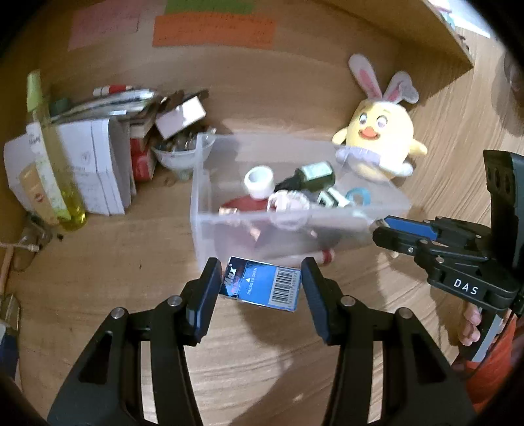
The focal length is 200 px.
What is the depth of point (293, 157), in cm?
31.0
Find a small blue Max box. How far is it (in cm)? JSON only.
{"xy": [257, 283], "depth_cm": 11.0}
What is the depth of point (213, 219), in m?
0.14
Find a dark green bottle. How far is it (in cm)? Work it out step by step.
Location: (313, 178)
Endpoints: (301, 167), (306, 189)
Span in pixels = √((306 − 301)² + (189 − 167)²) = 23 px
Actual span ≈ 3.3 cm
Distance from the camera = focal length × actual span ÷ span in pixels = 200 × 3.3 ÷ 23 = 28.7 cm
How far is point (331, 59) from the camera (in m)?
0.30
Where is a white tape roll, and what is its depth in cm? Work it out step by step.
Location: (259, 183)
Endpoints: (244, 184), (273, 180)
Span in pixels = √((273 − 244)² + (184 − 180)²) = 29 px
Actual span ≈ 3.8 cm
Distance from the camera = focal length × actual span ÷ span in pixels = 200 × 3.8 ÷ 29 = 26.2 cm
